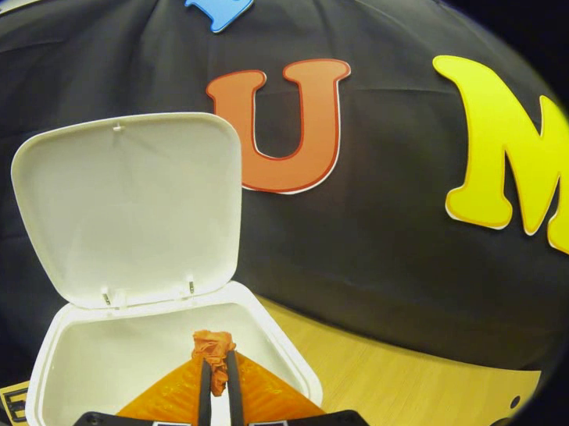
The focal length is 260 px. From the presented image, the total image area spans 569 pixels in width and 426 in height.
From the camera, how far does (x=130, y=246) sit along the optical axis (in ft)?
0.607

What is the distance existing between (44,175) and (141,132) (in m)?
0.084

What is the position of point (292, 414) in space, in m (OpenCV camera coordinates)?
(0.010, 0.087, 0.068)

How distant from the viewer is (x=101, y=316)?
17.6cm

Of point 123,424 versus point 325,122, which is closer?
point 123,424

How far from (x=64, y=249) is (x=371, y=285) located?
1.556ft

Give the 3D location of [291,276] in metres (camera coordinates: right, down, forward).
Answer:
(0.020, 0.157, 0.535)

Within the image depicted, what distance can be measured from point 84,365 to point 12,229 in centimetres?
85.4

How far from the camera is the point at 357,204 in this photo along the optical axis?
42.7 centimetres

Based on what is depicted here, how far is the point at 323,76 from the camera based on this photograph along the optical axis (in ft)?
1.322

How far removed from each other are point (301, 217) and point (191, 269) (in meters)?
0.292

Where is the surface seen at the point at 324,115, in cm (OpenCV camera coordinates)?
(8.2, -20.0, 42.3)

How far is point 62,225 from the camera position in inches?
5.59

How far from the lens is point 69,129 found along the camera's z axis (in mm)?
117

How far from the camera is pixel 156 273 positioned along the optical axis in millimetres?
210

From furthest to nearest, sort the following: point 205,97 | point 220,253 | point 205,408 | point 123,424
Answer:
point 205,97, point 220,253, point 205,408, point 123,424

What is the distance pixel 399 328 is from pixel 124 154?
0.556 metres

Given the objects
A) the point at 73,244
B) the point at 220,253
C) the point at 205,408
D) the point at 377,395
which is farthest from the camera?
the point at 377,395

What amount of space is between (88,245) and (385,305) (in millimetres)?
490

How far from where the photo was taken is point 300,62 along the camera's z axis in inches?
16.36

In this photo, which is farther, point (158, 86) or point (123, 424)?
point (158, 86)

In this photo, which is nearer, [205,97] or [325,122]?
[325,122]

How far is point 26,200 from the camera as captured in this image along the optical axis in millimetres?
114
